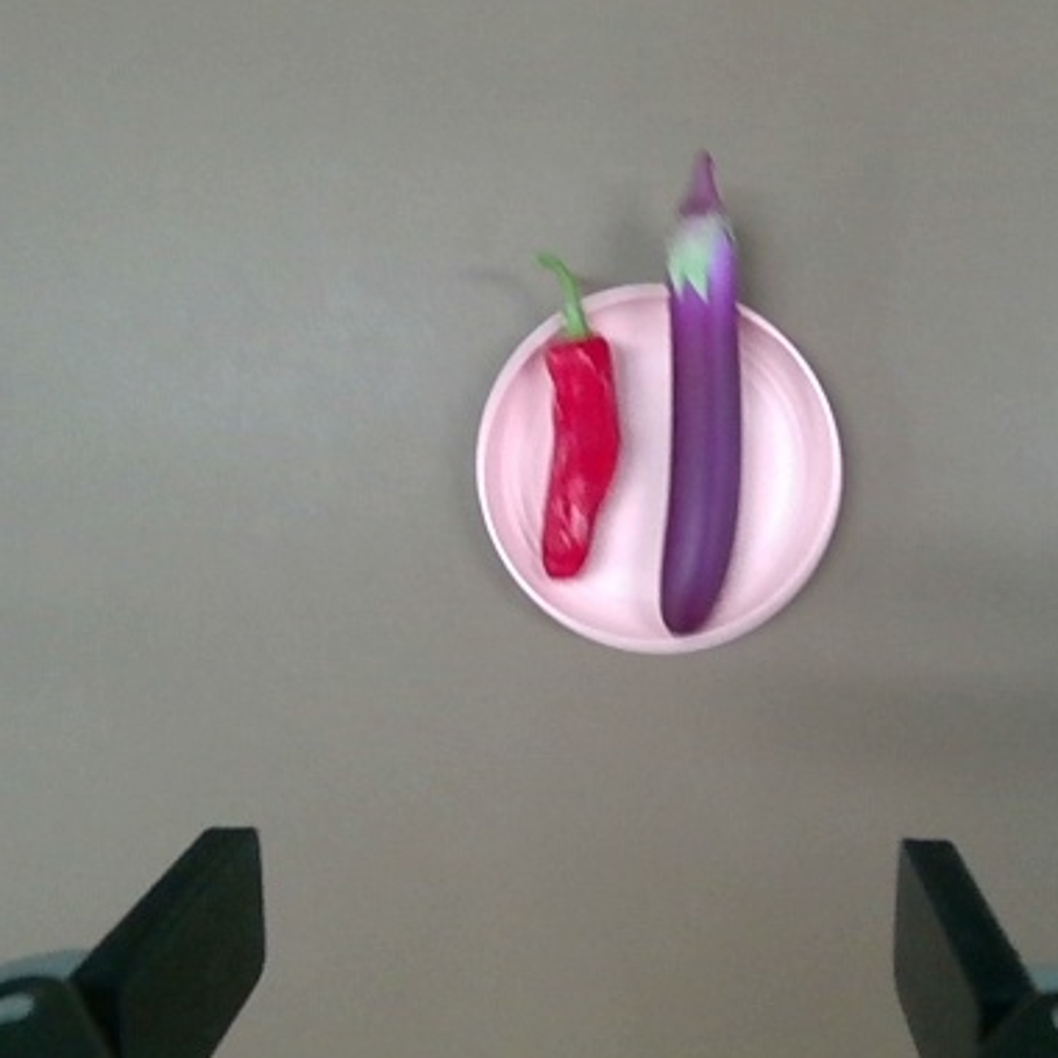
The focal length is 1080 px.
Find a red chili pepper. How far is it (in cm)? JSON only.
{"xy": [588, 427], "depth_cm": 57.5}
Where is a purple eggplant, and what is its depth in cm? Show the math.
Position in the image: (705, 257)
Edge pixels: (698, 628), (710, 160)
Apparent span = sqrt((710 - 698)^2 + (628 - 160)^2) = 468 px
True span: about 24.8 cm
Depth = focal length * true span / apparent span = 1080 * 24.8 / 468 = 57.2 cm
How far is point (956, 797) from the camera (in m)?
0.617
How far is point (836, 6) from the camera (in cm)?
61.0
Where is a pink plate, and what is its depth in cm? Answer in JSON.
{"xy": [792, 469], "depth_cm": 60.6}
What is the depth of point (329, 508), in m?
0.623
